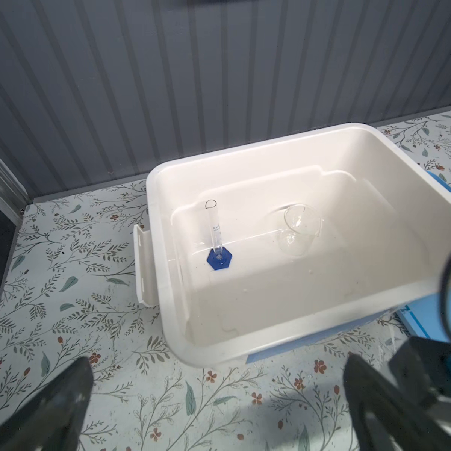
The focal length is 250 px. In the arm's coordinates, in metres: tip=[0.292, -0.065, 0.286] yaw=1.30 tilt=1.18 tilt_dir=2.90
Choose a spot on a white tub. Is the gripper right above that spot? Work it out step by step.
White tub: at (395, 223)
Spot straight below the gripper: (231, 433)
Error right in the image ≈ 0.232 m
Error up in the image ≈ 0.197 m
Image right, in the arm's axes = (cos(yaw), sin(yaw)) = (cos(1.30), sin(1.30)) = (0.267, 0.964)
Image up, in the arm's axes = (-sin(yaw), cos(yaw)) = (-0.964, 0.267)
Move = error right × image right + error up × image up = 0.232 × (0.267, 0.964) + 0.197 × (-0.964, 0.267) = (-0.128, 0.276) m
Target = tip + move = (0.292, -0.065) + (-0.128, 0.276) = (0.164, 0.211) m
Length of the move = √((-0.128)² + 0.276²) = 0.304 m
Lined up (within 0.02 m)? 0.304 ≥ 0.02, so no
